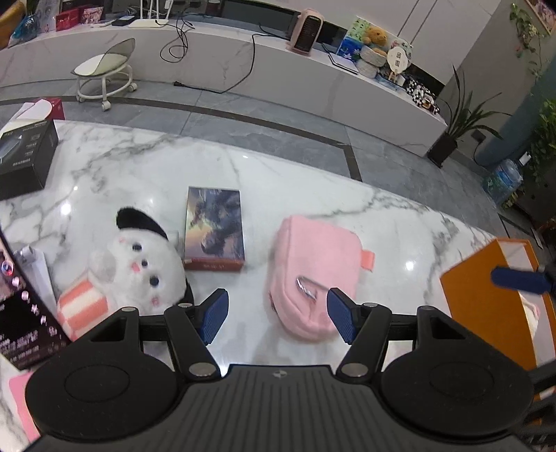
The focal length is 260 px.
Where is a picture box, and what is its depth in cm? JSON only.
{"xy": [213, 228], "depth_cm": 24.7}
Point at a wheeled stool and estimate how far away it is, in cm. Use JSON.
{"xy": [104, 73], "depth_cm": 76.2}
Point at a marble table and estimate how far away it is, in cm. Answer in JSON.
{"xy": [312, 180], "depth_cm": 36.8}
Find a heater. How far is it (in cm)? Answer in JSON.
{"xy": [305, 31], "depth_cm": 91.9}
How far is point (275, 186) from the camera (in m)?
0.338
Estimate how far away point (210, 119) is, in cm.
102.2
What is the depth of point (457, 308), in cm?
30.7
